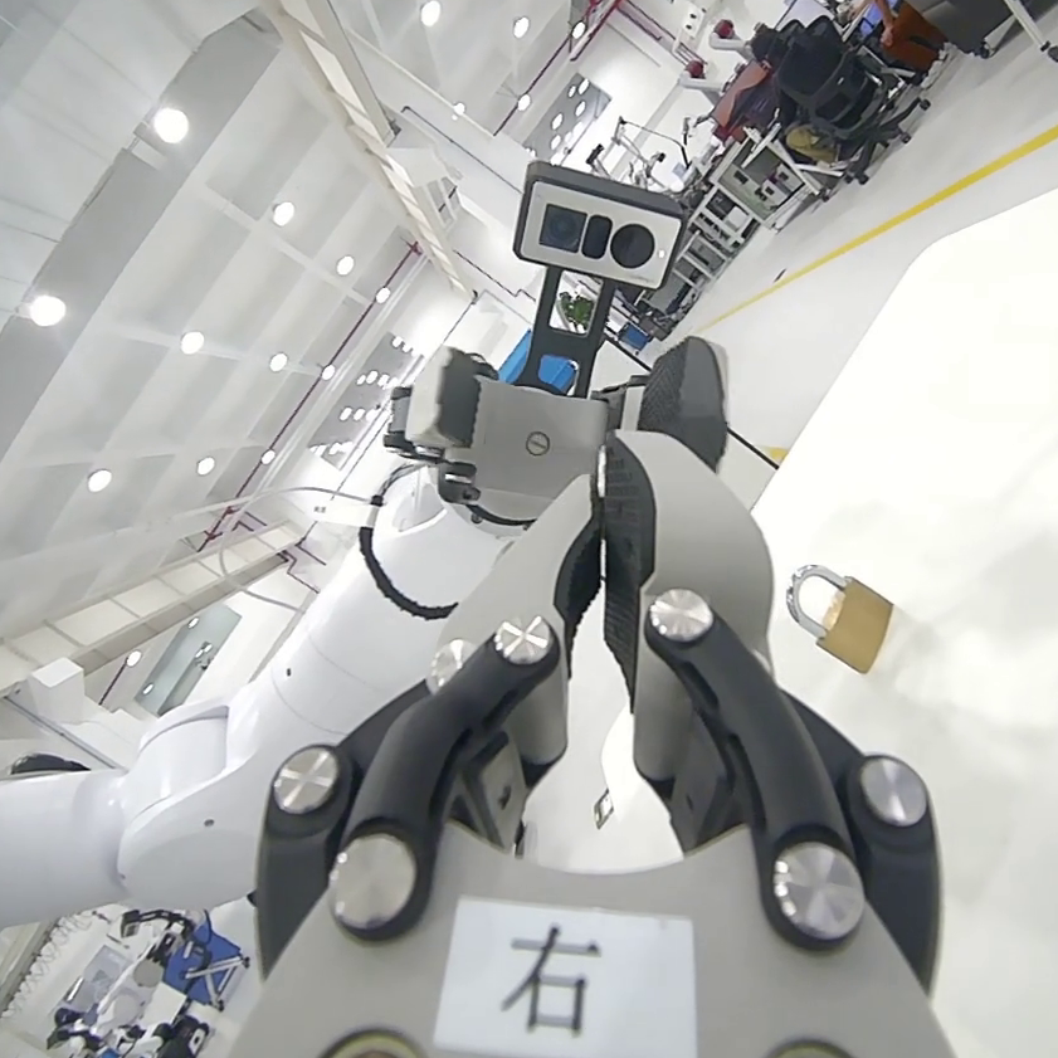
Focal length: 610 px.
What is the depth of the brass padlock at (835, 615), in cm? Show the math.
Physical size ~ 4.3 cm
Edges: (817, 644), (857, 580)
Apparent size = sqrt((857 - 817)**2 + (644 - 580)**2) = 75 px
Distance = focal length * physical size / apparent size = 610 * 4.3 / 75 = 35.0 cm
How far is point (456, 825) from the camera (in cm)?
6.4
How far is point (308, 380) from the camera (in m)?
5.96
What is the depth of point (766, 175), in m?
4.50
